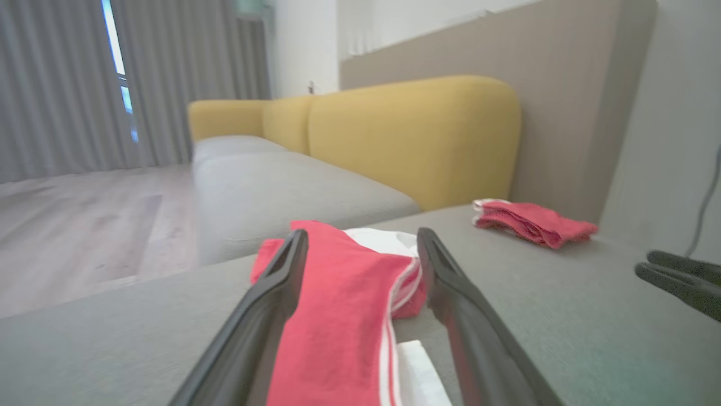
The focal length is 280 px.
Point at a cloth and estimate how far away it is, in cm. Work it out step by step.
Pixel: (526, 219)
Opposite edges: (473, 206), (589, 239)
Apparent span = √((589 − 473)² + (239 − 206)²) = 121 px
Actual span ≈ 20.0 cm
Depth = focal length × actual span / apparent span = 280 × 20.0 / 121 = 46.3 cm
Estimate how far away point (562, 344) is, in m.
0.252
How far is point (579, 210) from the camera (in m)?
0.805
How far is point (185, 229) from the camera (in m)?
1.400
